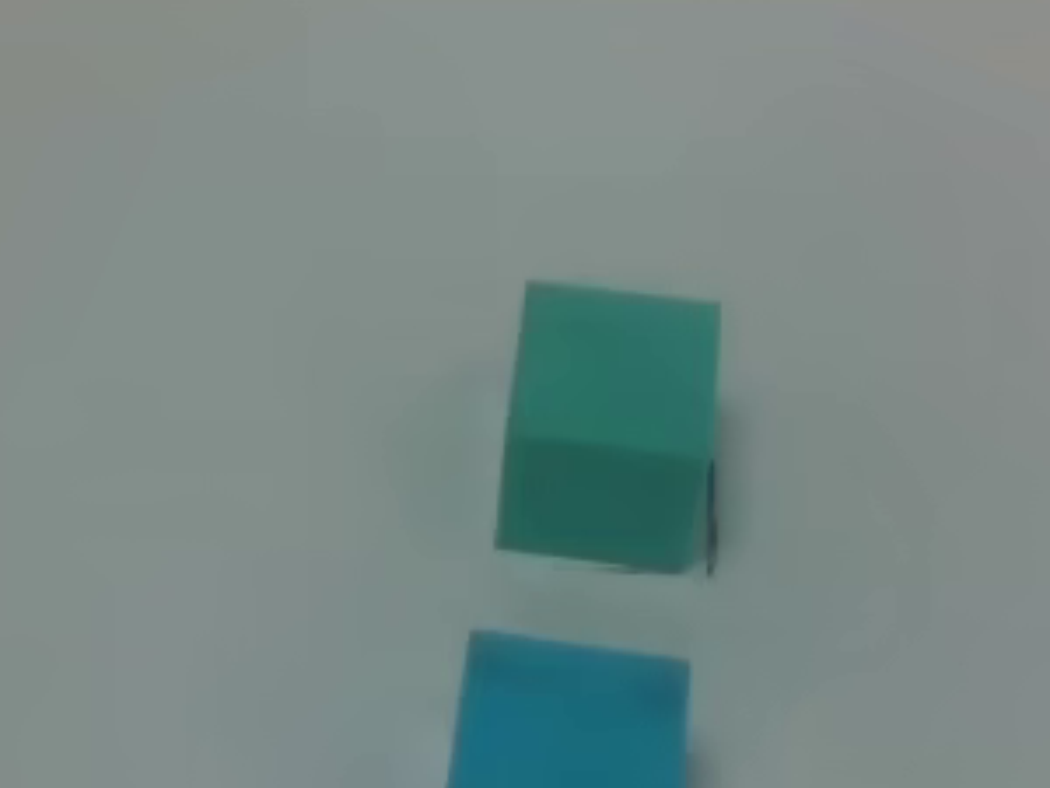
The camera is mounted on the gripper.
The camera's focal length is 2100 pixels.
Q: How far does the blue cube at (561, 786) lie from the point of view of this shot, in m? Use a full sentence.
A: The blue cube at (561, 786) has a depth from the camera of 0.362 metres.
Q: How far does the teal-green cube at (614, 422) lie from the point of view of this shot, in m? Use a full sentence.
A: The teal-green cube at (614, 422) has a depth from the camera of 0.399 metres.
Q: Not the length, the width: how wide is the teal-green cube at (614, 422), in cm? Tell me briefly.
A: The teal-green cube at (614, 422) has a width of 3.9 centimetres.
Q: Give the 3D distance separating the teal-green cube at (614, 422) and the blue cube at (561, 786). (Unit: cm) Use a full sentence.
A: The direct distance between the teal-green cube at (614, 422) and the blue cube at (561, 786) works out to 7.5 centimetres.
